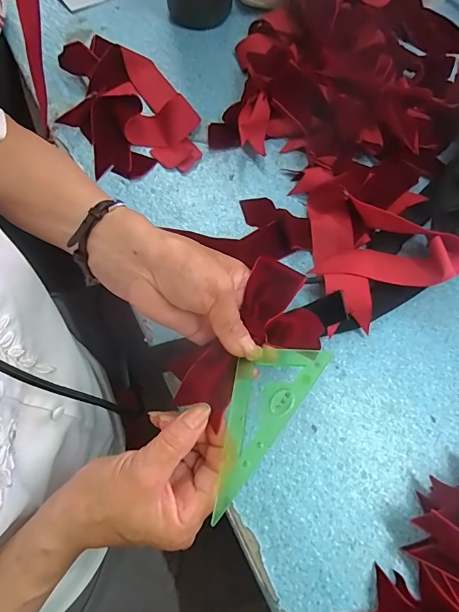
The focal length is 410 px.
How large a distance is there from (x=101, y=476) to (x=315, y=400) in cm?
17.8

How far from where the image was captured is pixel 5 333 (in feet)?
0.864

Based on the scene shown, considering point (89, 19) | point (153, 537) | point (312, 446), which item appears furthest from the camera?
point (89, 19)

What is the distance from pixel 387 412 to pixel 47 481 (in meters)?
0.270

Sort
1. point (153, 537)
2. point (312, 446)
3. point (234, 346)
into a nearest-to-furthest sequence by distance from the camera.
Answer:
1. point (153, 537)
2. point (234, 346)
3. point (312, 446)

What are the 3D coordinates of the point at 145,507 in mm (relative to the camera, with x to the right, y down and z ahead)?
(-50, 119, 242)

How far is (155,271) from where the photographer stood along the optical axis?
266 mm

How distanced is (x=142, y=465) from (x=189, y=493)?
3.7 centimetres

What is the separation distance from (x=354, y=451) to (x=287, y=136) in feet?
1.057

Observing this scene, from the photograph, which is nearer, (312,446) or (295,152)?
(312,446)

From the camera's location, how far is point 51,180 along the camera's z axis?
311 millimetres

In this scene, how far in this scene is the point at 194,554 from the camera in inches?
38.44

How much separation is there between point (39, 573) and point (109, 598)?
218mm

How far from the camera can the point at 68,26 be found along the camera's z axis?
0.517 m

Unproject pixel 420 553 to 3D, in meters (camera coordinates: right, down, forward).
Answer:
(0.131, 0.170, 0.281)

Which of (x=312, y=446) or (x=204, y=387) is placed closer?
(x=204, y=387)

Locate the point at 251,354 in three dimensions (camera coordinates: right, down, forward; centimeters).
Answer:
(1.5, 3.4, 28.6)

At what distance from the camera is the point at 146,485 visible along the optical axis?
244 millimetres

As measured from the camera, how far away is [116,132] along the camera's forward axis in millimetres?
427

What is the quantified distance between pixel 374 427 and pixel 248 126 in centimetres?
31.3

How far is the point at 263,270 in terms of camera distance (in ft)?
1.008

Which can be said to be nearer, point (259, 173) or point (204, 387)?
point (204, 387)

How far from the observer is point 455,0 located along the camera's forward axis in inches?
22.14
